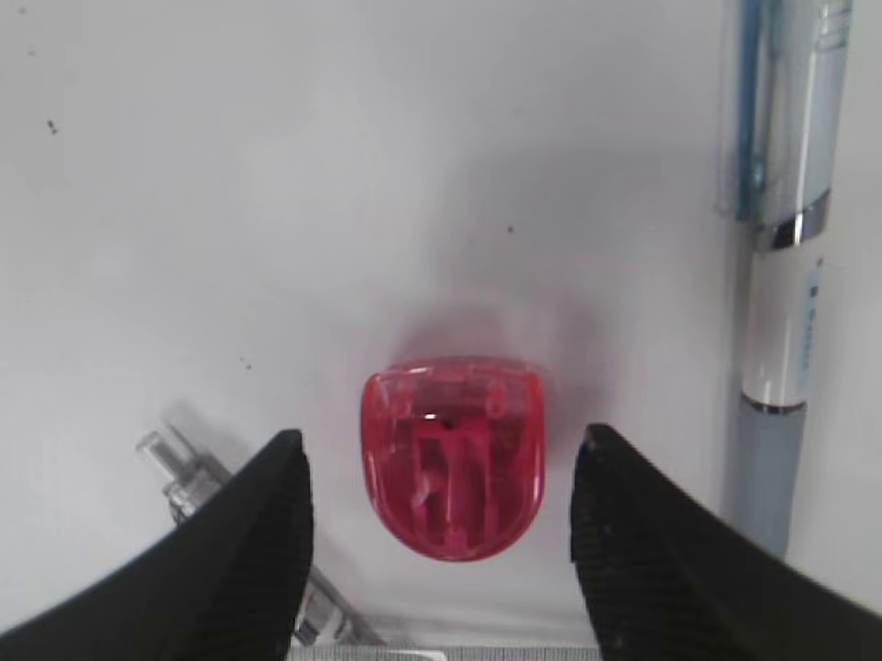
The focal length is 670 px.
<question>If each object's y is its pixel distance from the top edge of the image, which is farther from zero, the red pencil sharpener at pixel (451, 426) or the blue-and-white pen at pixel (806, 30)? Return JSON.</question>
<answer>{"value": "the red pencil sharpener"}</answer>
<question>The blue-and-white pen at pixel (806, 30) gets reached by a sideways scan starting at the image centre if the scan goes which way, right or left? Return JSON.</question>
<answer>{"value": "right"}</answer>
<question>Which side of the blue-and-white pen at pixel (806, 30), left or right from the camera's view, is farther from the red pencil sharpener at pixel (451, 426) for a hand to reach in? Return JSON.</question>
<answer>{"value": "right"}</answer>
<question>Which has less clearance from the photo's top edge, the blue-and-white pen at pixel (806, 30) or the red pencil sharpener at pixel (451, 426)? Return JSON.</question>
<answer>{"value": "the blue-and-white pen"}</answer>
